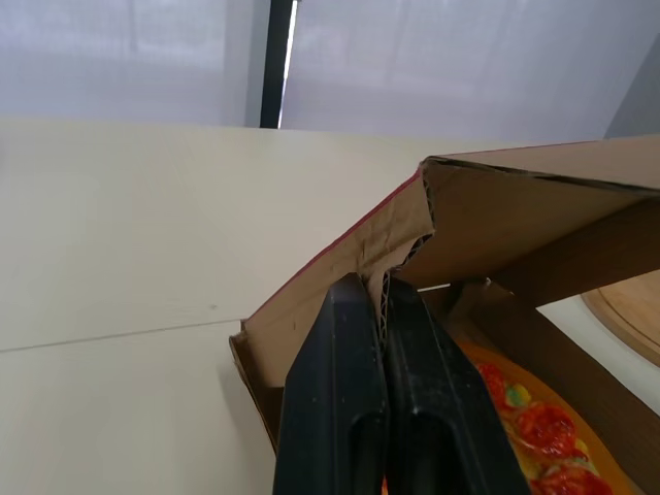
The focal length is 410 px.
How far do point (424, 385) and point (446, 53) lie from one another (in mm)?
925

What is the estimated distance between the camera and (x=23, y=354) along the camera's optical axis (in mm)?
234

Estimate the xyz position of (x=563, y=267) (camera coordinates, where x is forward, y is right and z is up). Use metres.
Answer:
(0.260, 0.150, -0.013)

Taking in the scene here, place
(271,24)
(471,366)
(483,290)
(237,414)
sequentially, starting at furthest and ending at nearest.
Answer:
1. (271,24)
2. (483,290)
3. (237,414)
4. (471,366)

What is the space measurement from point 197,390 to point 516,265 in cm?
22.1

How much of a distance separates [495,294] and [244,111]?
66.1 cm

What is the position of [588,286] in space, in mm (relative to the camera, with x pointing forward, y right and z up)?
(260, 165, -25)

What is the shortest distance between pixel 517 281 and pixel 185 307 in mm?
236

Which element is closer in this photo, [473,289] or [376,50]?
[473,289]

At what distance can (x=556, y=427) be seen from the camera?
0.225m

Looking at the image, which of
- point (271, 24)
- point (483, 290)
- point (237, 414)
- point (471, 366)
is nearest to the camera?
point (471, 366)

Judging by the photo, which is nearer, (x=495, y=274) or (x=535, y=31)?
(x=495, y=274)

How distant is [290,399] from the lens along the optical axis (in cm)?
6.2

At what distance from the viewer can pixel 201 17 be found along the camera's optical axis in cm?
69.3

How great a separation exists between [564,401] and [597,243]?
98 mm

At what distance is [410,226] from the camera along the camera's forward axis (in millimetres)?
78

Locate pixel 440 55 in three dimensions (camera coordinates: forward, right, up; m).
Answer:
(0.849, 0.229, 0.405)

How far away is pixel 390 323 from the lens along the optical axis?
0.071 m

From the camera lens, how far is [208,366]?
24.8 cm

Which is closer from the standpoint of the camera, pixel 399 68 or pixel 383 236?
pixel 383 236

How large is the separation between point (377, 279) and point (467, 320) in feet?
0.817

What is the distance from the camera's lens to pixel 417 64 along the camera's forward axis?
0.849 meters

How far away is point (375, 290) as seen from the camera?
3.19 inches
